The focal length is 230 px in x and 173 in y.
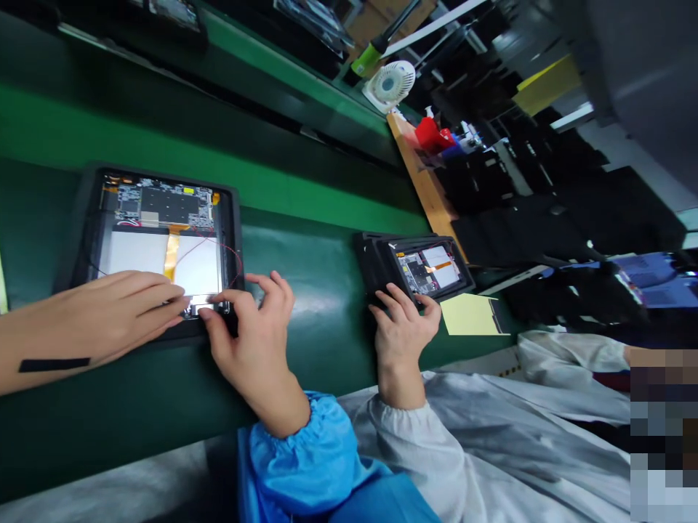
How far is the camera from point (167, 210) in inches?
8.12

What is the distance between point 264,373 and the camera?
19.2 cm

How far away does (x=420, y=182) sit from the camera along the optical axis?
0.743m

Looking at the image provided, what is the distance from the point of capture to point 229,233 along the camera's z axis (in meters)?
0.254

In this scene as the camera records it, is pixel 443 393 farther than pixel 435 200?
No

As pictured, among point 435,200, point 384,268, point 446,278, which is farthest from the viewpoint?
point 435,200

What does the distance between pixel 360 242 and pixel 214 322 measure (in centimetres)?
30.2

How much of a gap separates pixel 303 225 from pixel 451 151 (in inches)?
36.01

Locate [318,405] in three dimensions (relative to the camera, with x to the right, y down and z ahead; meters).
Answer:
(-0.033, 0.200, 0.241)

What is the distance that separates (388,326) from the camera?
0.358m

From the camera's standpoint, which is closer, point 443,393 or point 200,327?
point 200,327

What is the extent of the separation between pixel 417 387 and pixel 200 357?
306mm

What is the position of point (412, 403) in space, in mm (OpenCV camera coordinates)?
(82, 260, 349)

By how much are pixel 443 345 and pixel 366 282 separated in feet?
0.819

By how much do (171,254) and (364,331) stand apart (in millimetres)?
323

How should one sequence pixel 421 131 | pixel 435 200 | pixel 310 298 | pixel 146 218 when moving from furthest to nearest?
1. pixel 421 131
2. pixel 435 200
3. pixel 310 298
4. pixel 146 218

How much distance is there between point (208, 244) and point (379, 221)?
385mm

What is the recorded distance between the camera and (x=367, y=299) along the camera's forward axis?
0.417m

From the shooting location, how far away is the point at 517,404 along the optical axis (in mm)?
521

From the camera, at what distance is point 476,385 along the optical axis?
59.7 cm

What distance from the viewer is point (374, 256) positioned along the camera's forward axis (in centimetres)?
41.4

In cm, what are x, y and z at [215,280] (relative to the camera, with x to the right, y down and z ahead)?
(-14.8, 2.8, 22.5)
